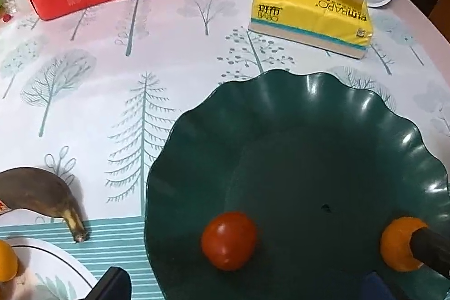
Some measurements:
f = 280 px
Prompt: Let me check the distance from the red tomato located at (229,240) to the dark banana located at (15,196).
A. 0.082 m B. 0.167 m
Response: B

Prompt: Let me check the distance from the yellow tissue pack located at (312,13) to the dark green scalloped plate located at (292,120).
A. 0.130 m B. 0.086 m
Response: A

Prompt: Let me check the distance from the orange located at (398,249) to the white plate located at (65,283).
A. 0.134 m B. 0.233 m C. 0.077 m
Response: B

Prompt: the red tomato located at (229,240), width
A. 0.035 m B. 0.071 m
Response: A

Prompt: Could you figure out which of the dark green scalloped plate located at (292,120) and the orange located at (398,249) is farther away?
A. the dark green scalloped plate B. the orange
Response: A

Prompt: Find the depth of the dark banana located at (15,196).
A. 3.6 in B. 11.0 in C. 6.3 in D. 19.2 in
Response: C

